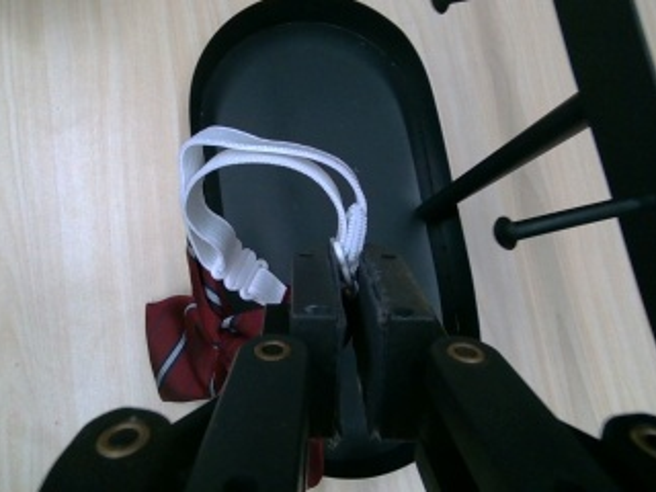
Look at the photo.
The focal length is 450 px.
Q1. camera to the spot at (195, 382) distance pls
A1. approx. 251 millimeters

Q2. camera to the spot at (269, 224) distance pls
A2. approx. 289 millimeters

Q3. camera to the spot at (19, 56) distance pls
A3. approx. 286 millimeters

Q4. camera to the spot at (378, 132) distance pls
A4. approx. 310 millimeters

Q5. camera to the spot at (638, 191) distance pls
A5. approx. 125 millimeters

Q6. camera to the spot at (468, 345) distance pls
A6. approx. 73 millimeters

